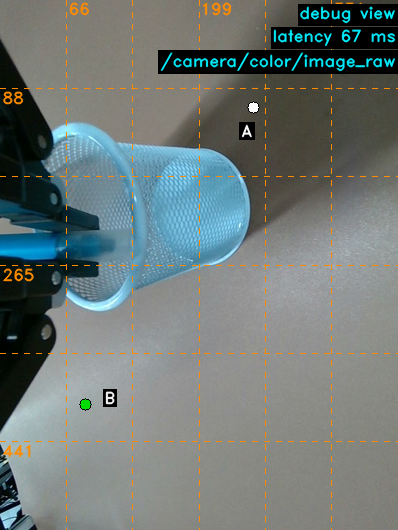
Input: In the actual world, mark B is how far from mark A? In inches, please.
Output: 14.2 inches
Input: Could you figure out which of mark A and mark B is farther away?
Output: Mark B
